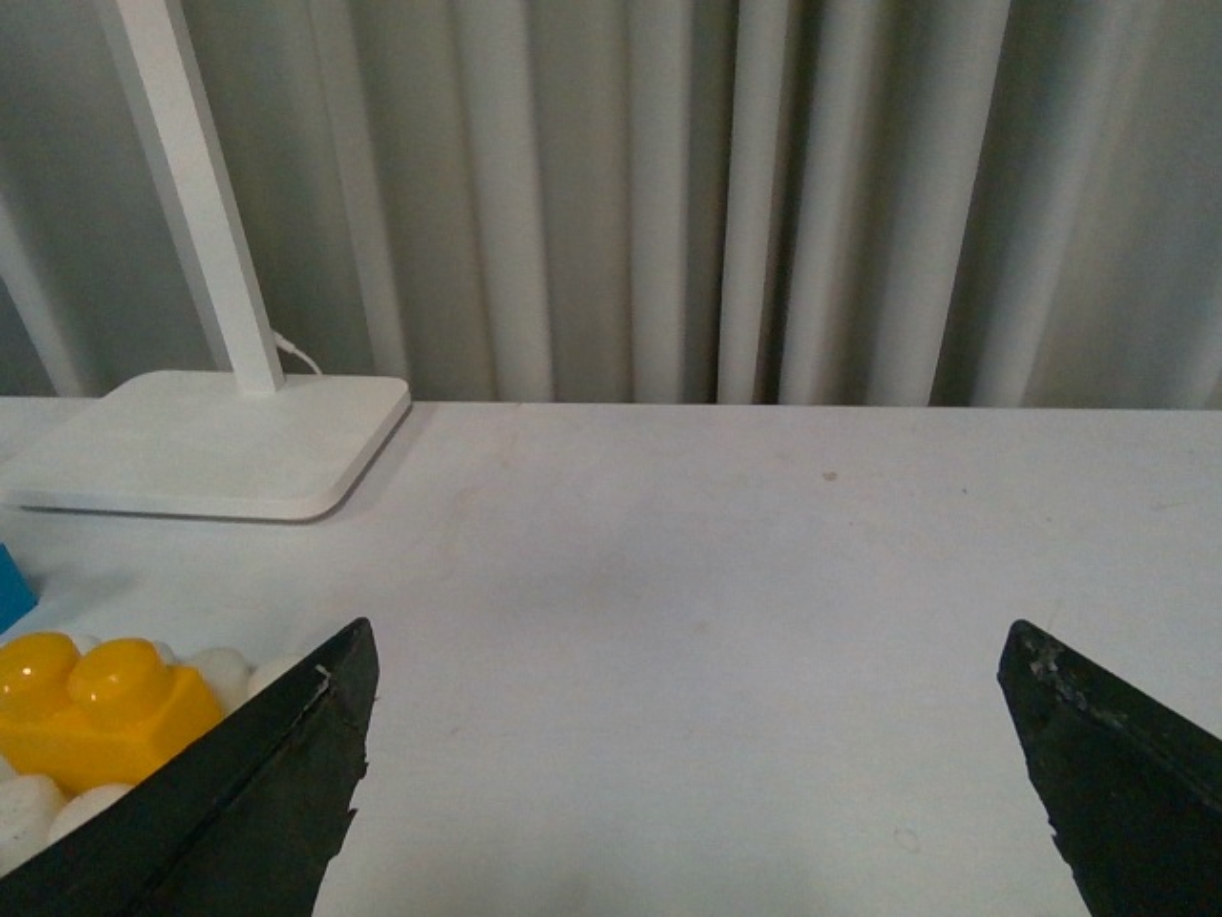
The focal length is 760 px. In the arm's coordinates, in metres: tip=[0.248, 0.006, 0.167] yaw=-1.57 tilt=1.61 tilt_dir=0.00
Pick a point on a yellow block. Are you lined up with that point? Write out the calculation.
Yellow block: at (100, 717)
Going straight down, the gripper lands: below the picture
Error right in the picture: about -0.167 m
Error up in the picture: about 0.089 m
Picture right, in the arm's axes = (cos(yaw), sin(yaw)) = (cos(-1.57), sin(-1.57)) = (0.001, -1.000)
Picture up, in the arm's axes = (-sin(yaw), cos(yaw)) = (1.000, 0.001)
Move = error right * picture right + error up * picture up = -0.167 * (0.001, -1.000) + 0.089 * (1.000, 0.001) = (0.089, 0.167) m
Target = tip + move = (0.248, 0.006) + (0.089, 0.167) = (0.337, 0.173) m
Distance to move = sqrt(0.089^2 + 0.167^2) = 0.189 m
Lined up (within 0.02 m)? 0.189 >= 0.02, so no
